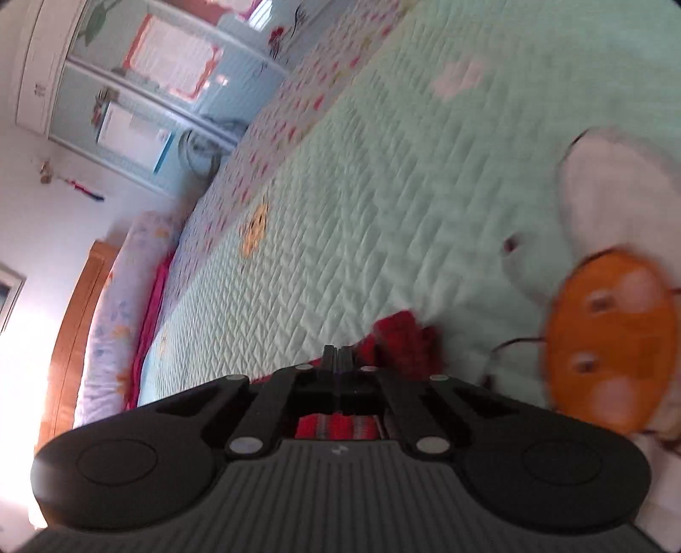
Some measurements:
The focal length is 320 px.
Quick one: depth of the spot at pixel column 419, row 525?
around 0.039 m
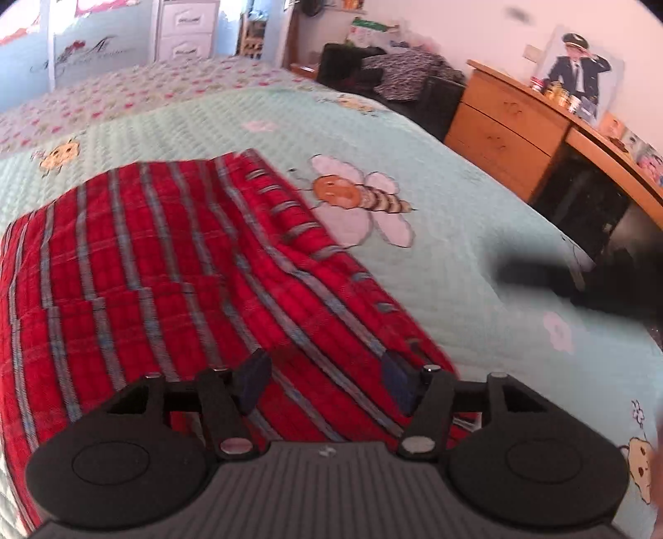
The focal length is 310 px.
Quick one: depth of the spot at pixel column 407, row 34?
around 1.231 m
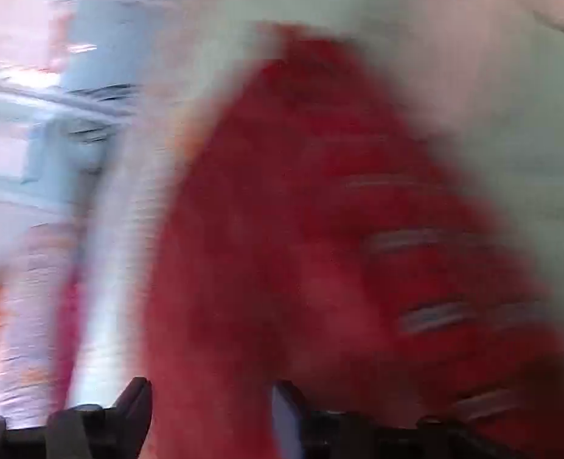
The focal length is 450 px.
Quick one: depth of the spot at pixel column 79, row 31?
around 1.807 m
